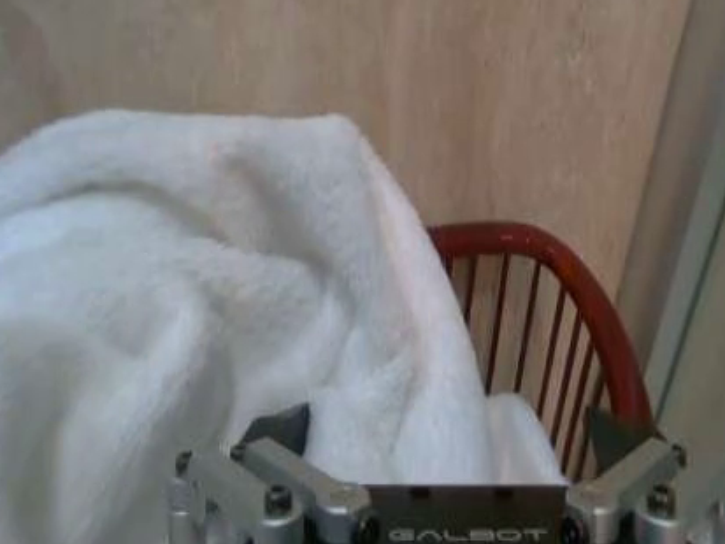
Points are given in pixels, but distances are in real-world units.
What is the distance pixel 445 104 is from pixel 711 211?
0.19 meters

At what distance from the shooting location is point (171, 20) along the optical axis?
27.2 centimetres

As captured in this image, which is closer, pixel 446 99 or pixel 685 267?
pixel 446 99

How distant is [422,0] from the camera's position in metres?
0.29

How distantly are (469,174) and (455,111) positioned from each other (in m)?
0.03

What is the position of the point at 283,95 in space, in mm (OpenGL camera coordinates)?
(-40, 70, -299)

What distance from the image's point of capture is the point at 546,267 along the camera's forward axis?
347 mm

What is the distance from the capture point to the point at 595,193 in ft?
1.22

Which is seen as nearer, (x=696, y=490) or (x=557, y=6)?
(x=696, y=490)

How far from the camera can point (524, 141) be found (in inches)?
13.49

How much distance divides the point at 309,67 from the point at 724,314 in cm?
33.0

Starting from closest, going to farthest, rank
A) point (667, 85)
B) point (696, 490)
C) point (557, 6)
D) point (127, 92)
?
point (696, 490), point (127, 92), point (557, 6), point (667, 85)

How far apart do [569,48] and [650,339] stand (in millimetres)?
176

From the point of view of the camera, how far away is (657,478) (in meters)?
0.14

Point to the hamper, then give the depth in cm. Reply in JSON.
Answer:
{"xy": [546, 278], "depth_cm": 35.0}

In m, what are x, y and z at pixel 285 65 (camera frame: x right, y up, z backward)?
(-0.039, 0.080, -0.293)

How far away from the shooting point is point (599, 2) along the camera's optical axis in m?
0.32

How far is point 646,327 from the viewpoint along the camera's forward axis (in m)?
0.39

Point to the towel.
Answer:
[118, 330]
